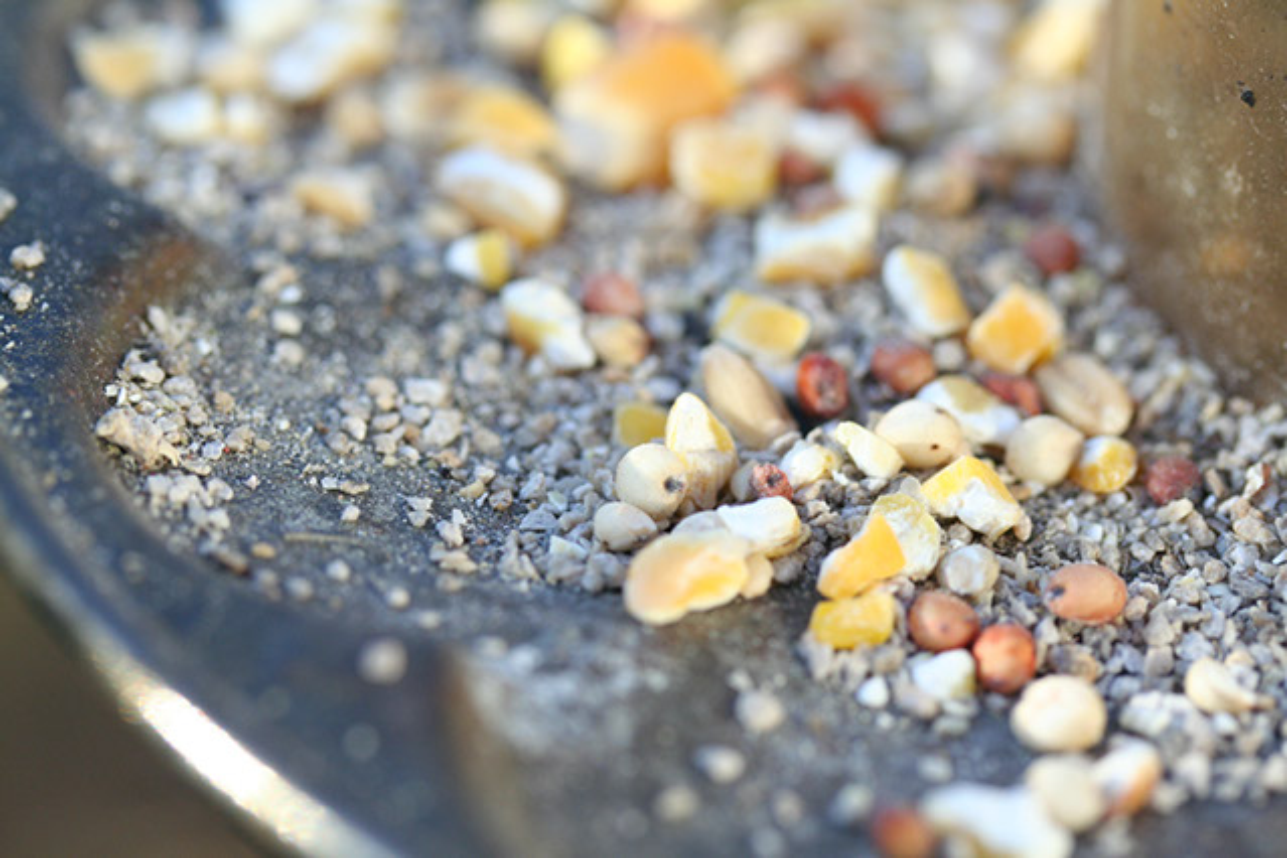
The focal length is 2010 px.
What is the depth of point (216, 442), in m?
0.10
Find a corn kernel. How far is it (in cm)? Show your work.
Position in the image: (639, 107)
Edge pixels: (566, 162), (716, 51)
Span in the image = sqrt((716 - 566)^2 + (162 - 51)^2) = 187 px
True span: about 1.1 cm
Depth = focal length * true span / span in the image = 2010 * 1.1 / 187 = 11.8 cm
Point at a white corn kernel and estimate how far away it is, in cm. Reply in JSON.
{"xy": [504, 194], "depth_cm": 11.4}
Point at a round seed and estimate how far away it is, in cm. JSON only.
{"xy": [1060, 716], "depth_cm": 8.7}
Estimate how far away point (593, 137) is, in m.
0.12
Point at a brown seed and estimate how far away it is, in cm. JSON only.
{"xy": [1086, 593], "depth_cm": 9.2}
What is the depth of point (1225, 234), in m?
0.10
